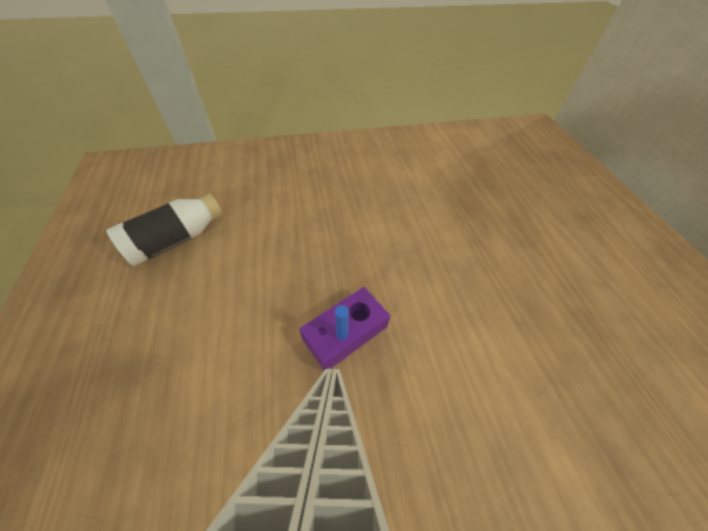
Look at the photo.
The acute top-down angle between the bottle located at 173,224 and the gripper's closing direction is 42 degrees.
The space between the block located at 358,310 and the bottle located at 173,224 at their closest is 7.3 inches.
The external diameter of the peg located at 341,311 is 0.4 inches.
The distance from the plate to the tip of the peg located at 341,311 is 1.8 inches.
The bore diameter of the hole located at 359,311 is 0.8 inches.
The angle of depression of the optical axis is 54 degrees.
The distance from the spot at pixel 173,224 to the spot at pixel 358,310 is 9.1 inches.
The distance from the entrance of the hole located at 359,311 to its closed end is 0.9 inches.
